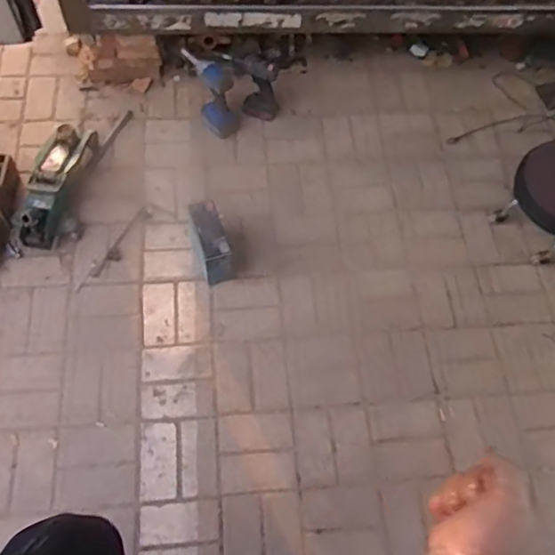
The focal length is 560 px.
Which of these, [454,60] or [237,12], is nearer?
[237,12]

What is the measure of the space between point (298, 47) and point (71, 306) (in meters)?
1.166

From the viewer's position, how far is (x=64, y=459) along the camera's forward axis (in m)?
1.359

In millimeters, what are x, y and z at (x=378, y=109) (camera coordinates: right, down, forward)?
(345, -572, 1911)

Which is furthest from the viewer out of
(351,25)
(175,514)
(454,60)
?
(454,60)

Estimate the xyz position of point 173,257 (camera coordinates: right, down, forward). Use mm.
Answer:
(-297, -57, 1604)

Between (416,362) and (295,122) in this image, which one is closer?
(416,362)

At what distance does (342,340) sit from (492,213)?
2.040 ft

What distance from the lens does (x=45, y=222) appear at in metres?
1.513

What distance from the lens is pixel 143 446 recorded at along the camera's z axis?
1388 millimetres

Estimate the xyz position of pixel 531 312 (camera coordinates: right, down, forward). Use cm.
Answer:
(72.9, 10.1, 160.8)

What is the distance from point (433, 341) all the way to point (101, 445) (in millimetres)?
914

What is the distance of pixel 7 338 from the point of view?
58.52 inches

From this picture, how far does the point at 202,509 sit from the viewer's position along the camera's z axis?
1339mm

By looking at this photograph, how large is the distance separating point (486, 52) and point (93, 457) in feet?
6.079

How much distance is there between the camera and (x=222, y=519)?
133.7 centimetres

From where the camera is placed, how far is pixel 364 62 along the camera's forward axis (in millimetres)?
1982

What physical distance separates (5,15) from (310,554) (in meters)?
1.545

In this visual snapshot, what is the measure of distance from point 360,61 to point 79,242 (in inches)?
45.38

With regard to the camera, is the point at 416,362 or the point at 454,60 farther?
the point at 454,60

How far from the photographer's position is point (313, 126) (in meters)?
1.838

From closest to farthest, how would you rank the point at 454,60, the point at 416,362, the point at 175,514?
the point at 175,514
the point at 416,362
the point at 454,60

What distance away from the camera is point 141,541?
129.9 cm
